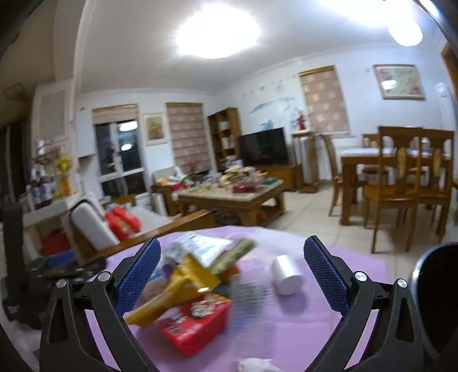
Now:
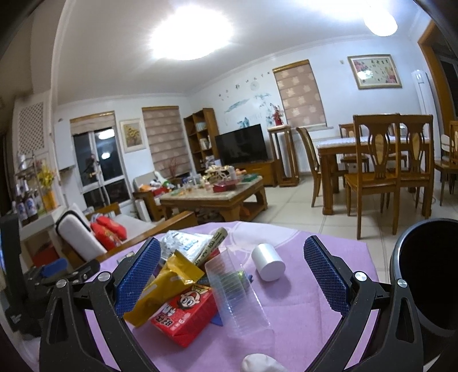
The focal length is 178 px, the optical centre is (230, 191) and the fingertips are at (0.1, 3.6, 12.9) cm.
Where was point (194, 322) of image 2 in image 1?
[204, 333]
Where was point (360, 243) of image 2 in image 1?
[373, 258]
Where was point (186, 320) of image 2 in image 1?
[196, 330]
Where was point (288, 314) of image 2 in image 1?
[302, 332]
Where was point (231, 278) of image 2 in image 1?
[247, 289]
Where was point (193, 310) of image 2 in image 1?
[205, 321]
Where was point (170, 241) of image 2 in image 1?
[186, 243]
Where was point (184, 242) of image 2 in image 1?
[201, 245]
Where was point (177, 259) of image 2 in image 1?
[192, 263]
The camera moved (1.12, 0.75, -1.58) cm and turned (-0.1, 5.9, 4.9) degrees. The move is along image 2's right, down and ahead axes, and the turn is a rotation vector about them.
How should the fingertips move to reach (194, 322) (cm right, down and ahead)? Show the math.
Same point in image 1: (204, 333)
Lens distortion: too large to triangulate
Depth ≈ 16.5 cm
Right of the camera ≈ -4.3 cm
Down from the camera ≈ 15.4 cm
Offset = (right, down, depth) − fingertips = (-4.3, 15.4, 16.5) − (0.1, 3.6, 12.9) = (-4.4, 11.8, 3.6) cm
Between the fingers? no
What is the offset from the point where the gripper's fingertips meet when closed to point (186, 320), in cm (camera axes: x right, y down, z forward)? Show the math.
Same point in image 1: (196, 330)
Lens distortion: too large to triangulate
Depth ≈ 15.9 cm
Right of the camera ≈ -5.0 cm
Down from the camera ≈ 14.6 cm
Offset = (right, down, depth) − fingertips = (-5.0, 14.6, 15.9) − (0.1, 3.6, 12.9) = (-5.1, 11.0, 3.0) cm
Between the fingers? no
